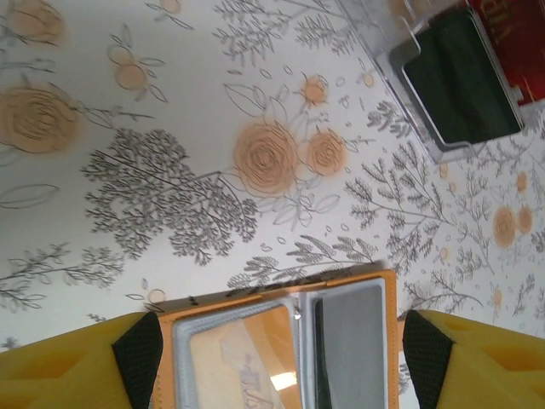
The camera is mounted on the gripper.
straight-line distance pixel 42,348 to the card holder at pixel 272,296: 123 mm.
estimated depth of the card holder at pixel 272,296: 181 mm.
Euclidean the box at pixel 426,136–pixel 260,188: 151 mm.
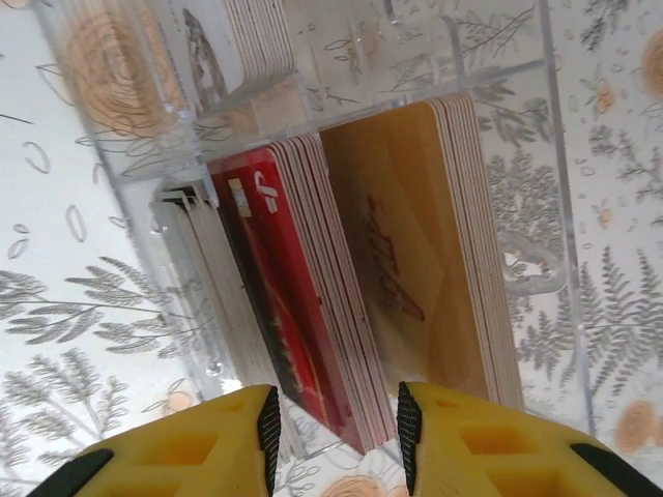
straight-line distance pixel 130,392 to pixel 307,351: 91 mm.
estimated depth of pixel 307,351: 112 mm.
Euclidean pixel 84,414–pixel 505,32: 247 mm.
